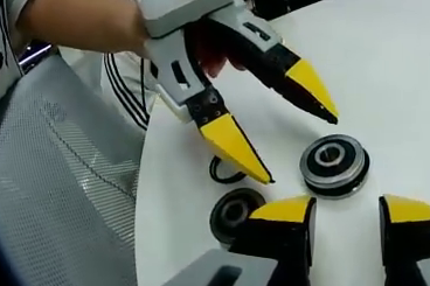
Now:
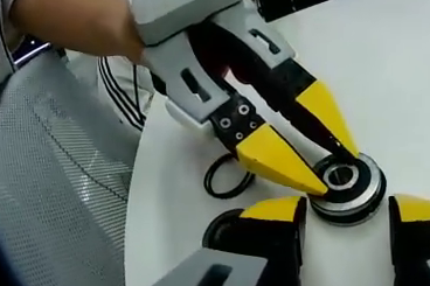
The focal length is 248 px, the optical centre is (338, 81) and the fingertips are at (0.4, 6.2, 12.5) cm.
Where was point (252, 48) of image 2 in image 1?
[247, 37]
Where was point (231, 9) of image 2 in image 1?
[225, 9]
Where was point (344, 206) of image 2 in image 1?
[330, 180]
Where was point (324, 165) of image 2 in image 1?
[317, 145]
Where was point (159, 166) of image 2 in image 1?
[164, 160]
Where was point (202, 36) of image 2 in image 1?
[202, 30]
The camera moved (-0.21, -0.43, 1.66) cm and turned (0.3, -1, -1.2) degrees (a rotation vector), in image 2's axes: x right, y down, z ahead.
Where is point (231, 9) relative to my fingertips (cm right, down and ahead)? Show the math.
In image 1: (225, 9)
Lens distortion: too large to triangulate
Depth by eye ≈ 15.4 cm
Right of the camera ≈ -7.3 cm
Down from the camera ≈ -4.9 cm
From the fingertips = (right, down, depth) - fingertips = (-7.3, -4.9, 15.4) - (0.4, 6.2, 12.5) = (-7.7, -11.1, 2.9) cm
If I closed now, would that point be between the fingertips? no
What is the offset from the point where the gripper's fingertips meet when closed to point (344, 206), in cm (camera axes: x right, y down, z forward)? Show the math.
In image 1: (330, 180)
Lens distortion: too large to triangulate
Depth by eye ≈ 11.0 cm
Right of the camera ≈ 0.3 cm
Down from the camera ≈ 6.1 cm
From the fingertips = (right, down, depth) - fingertips = (0.3, 6.1, 11.0) - (0.4, 6.2, 12.5) = (-0.1, -0.1, -1.5) cm
If I closed now, would that point be between the fingertips? yes
